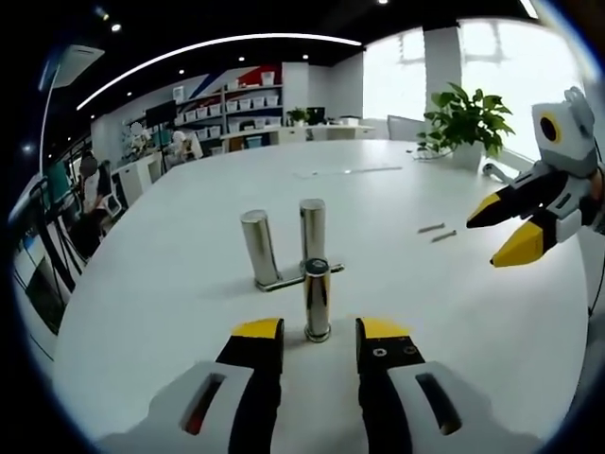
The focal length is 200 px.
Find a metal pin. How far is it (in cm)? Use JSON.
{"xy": [255, 221], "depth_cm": 13.1}
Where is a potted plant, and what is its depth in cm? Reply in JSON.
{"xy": [469, 125], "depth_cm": 50.3}
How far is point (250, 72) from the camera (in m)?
3.74
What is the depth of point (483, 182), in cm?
48.5
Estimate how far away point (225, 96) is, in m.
3.69
